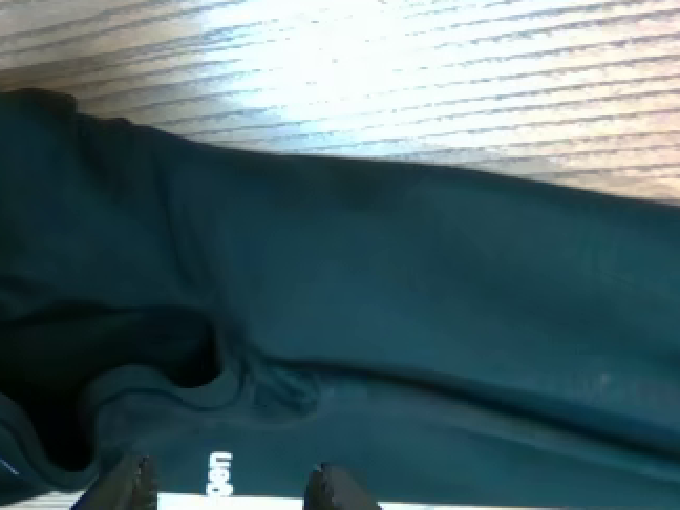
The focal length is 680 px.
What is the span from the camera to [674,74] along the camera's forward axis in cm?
30.2

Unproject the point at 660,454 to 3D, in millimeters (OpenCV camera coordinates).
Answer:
(145, 92, 340)

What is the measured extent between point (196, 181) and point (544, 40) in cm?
15.0

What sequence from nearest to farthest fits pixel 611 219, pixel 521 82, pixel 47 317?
pixel 47 317, pixel 521 82, pixel 611 219

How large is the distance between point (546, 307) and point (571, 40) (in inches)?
4.37

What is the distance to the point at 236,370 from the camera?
0.283m

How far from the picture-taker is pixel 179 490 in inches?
12.05

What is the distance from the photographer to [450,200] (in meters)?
0.293

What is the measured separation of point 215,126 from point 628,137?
174mm

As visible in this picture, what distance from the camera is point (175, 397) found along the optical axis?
27.1 centimetres

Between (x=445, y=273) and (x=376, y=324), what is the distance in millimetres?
36

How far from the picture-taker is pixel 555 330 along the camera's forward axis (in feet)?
1.030

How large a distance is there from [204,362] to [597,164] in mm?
186

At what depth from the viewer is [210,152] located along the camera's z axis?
0.269 metres

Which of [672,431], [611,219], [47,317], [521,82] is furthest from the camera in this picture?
[672,431]

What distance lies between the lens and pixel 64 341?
27.0 cm

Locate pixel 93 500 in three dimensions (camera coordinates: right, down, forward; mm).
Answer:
(-28, 28, 73)

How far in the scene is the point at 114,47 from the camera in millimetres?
254

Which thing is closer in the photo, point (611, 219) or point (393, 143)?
point (393, 143)

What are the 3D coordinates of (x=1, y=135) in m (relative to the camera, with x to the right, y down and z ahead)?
(-0.126, -0.045, 0.238)

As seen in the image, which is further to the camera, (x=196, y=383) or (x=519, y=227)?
(x=519, y=227)

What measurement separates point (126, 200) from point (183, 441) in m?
0.111
